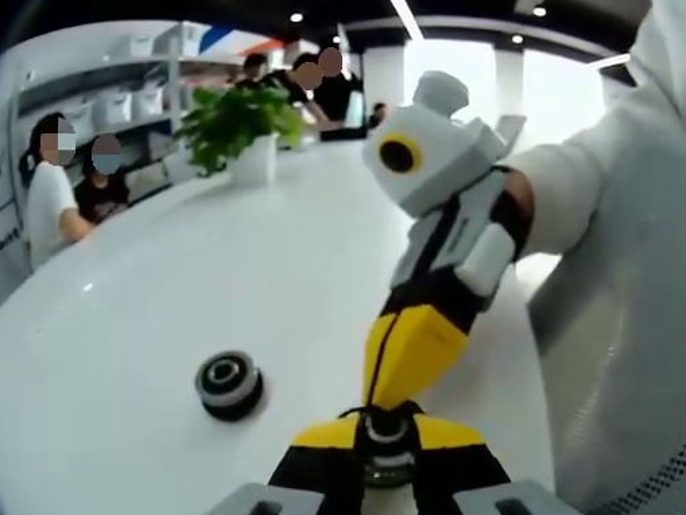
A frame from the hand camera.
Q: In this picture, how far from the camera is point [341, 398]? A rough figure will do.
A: Roughly 0.15 metres.
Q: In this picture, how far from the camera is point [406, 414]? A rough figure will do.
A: Roughly 0.11 metres.
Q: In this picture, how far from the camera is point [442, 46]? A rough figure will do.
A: Roughly 3.71 metres.
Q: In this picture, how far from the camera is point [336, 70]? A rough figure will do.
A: Roughly 1.79 metres.
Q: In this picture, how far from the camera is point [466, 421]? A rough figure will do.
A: Roughly 0.12 metres.
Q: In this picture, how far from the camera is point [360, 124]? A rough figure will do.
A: Roughly 1.90 metres.
